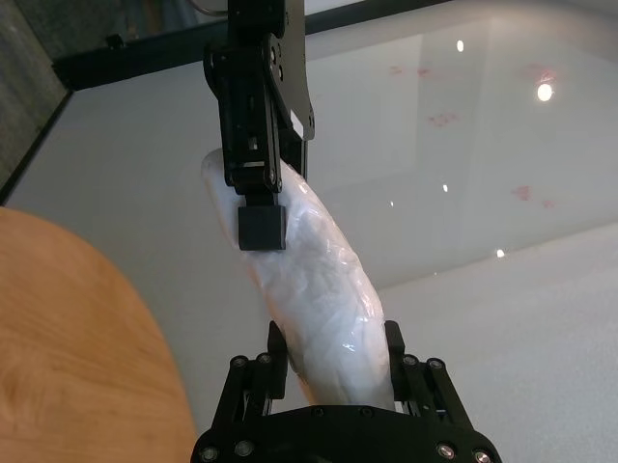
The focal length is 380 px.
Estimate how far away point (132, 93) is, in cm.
187.5
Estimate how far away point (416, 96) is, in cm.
137.9
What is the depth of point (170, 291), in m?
0.901
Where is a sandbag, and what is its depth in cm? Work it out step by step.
Pixel: (310, 280)
Edge pixels: (264, 299), (355, 253)
Apparent size = √((355 − 264)² + (299 − 253)²) = 102 px
Real size ≈ 4.3 cm
Distance from the camera = focal length × real size ÷ apparent size = 380 × 4.3 ÷ 102 = 16.0 cm
